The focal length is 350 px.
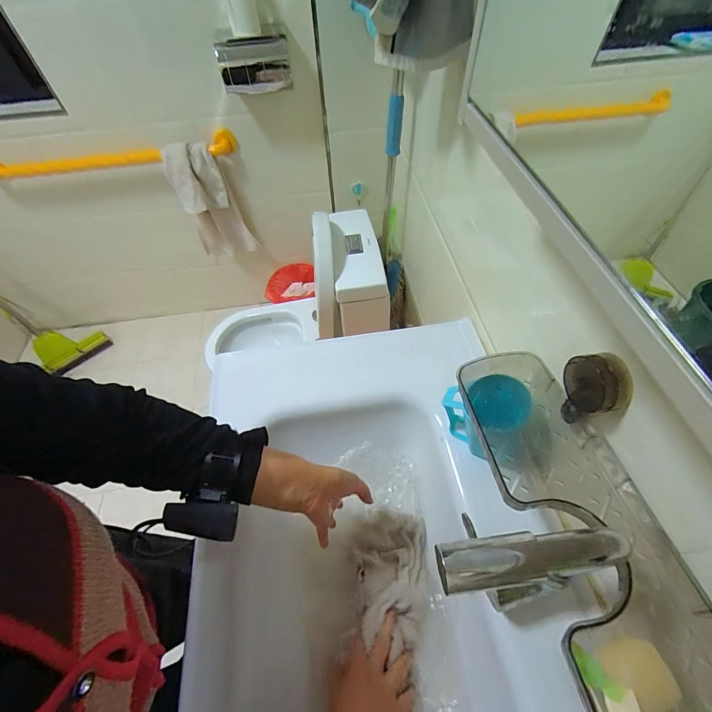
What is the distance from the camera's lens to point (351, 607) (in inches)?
19.65

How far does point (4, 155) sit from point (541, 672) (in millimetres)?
1962

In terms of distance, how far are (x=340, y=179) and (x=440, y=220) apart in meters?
0.43

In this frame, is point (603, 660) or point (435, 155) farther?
point (435, 155)

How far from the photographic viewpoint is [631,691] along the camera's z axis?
25.4cm

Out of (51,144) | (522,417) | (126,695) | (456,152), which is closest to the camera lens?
(126,695)

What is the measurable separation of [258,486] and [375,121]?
3.700ft

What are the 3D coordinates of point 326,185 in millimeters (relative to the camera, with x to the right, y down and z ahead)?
(-119, -696, 1432)

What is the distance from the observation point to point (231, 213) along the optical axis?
136.7 cm

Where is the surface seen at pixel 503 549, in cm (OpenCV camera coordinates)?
(9.7, 12.7, 23.0)

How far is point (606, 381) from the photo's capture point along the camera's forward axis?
32.8 centimetres

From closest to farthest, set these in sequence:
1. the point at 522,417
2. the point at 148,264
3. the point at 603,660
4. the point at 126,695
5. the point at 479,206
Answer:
the point at 126,695, the point at 603,660, the point at 522,417, the point at 479,206, the point at 148,264

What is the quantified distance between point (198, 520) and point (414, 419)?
14.03 inches

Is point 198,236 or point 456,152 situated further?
point 198,236

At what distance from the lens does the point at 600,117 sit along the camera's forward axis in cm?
165.4

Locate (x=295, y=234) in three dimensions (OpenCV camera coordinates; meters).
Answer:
(-0.278, -0.557, 1.616)

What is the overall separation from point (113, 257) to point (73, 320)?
1.646ft

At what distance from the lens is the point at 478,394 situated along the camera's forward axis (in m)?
0.45

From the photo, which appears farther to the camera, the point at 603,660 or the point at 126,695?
the point at 603,660

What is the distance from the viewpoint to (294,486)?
1.314 feet

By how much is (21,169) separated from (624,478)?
1855mm

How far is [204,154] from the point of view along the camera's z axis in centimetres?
119.1

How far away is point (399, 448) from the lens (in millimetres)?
606
